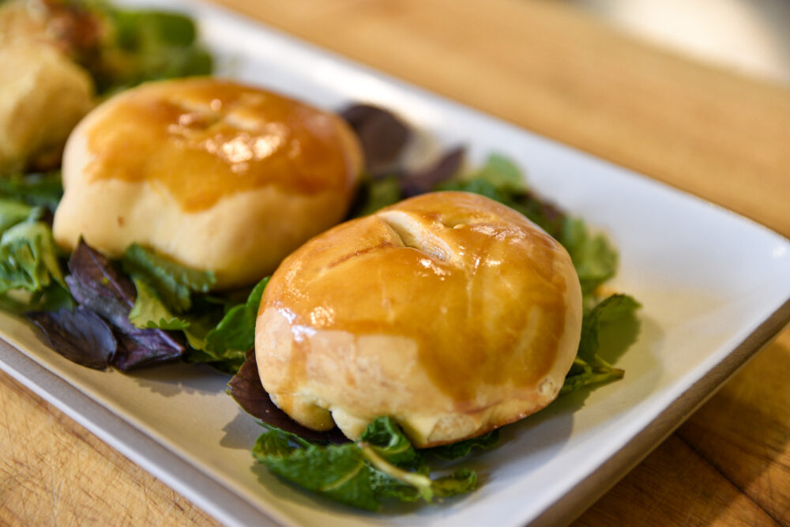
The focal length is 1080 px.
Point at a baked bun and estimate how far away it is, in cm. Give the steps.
Location: (421, 320)
Edge pixels: (255, 346), (580, 296)
Apparent size = sqrt((580 - 255)^2 + (346 - 296)^2) = 329 px
Actual size: about 7.9 cm
Depth = focal length * actual size / apparent size = 1080 * 7.9 / 329 = 25.9 cm
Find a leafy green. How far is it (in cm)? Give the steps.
Location: (359, 468)
Edge pixels: (253, 452), (475, 483)
Apparent size = sqrt((475 - 253)^2 + (483 - 452)^2) = 224 px
Actual size: about 5.3 cm
Depth = focal length * actual size / apparent size = 1080 * 5.3 / 224 = 25.6 cm
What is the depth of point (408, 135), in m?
0.40
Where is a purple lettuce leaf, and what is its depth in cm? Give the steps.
Location: (116, 310)
Edge pixels: (73, 253), (159, 362)
Apparent size = sqrt((159 - 73)^2 + (362 - 253)^2) = 139 px
Actual size: about 4.0 cm
Depth = focal length * actual size / apparent size = 1080 * 4.0 / 139 = 31.1 cm
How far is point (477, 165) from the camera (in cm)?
38.4
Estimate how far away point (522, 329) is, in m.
0.26
